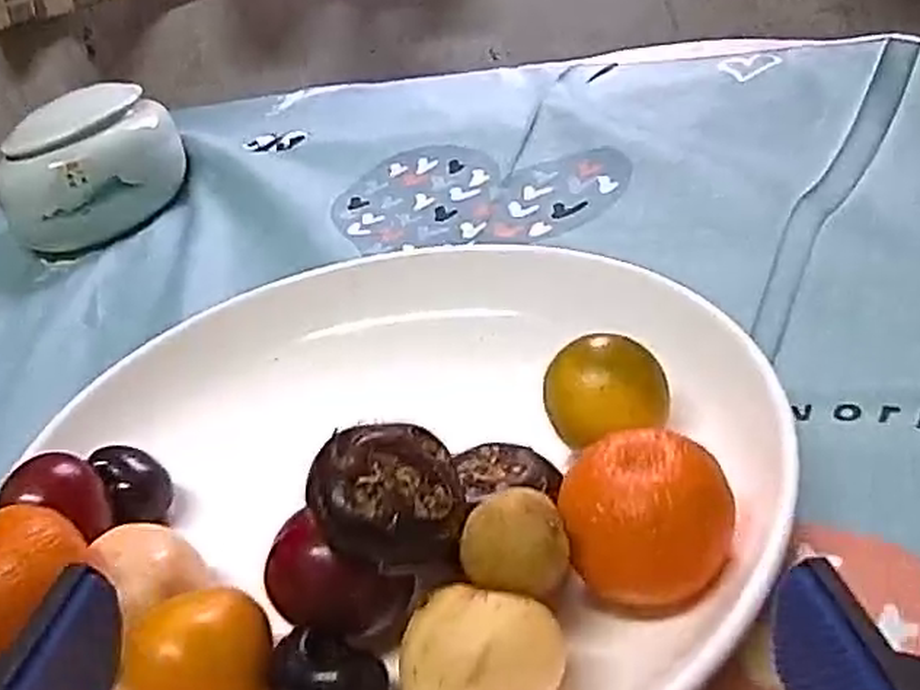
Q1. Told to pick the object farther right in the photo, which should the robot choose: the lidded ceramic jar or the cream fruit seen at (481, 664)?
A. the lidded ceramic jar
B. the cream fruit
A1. B

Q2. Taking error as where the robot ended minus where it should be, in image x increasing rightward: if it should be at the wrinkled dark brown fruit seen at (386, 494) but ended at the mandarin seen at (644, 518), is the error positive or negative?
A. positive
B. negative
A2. A

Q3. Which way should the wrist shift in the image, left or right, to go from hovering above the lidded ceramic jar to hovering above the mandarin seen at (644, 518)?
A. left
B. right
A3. B

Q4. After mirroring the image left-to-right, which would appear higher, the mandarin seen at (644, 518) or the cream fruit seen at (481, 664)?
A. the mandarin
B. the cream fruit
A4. A

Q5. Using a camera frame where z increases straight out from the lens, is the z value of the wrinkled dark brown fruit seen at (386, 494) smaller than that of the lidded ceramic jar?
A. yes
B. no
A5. A

